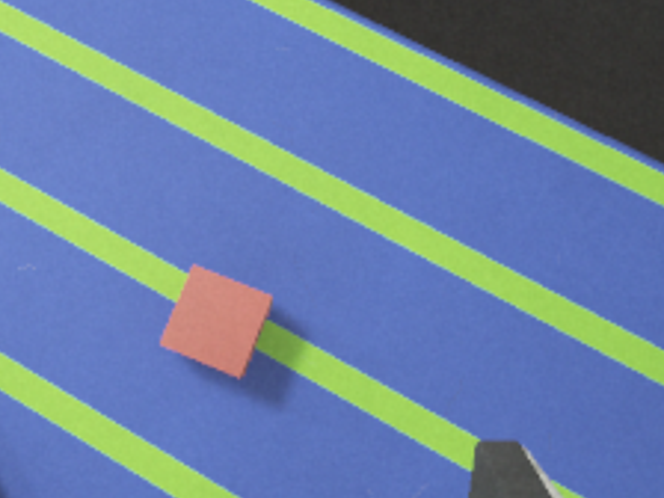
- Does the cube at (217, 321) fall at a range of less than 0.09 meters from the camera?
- No
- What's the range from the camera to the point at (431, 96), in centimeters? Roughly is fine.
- About 22 centimeters
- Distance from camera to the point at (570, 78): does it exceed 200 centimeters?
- No
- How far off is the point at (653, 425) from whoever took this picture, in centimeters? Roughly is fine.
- About 21 centimeters
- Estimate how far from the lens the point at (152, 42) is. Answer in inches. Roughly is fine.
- About 9 inches
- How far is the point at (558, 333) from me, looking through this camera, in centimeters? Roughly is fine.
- About 21 centimeters
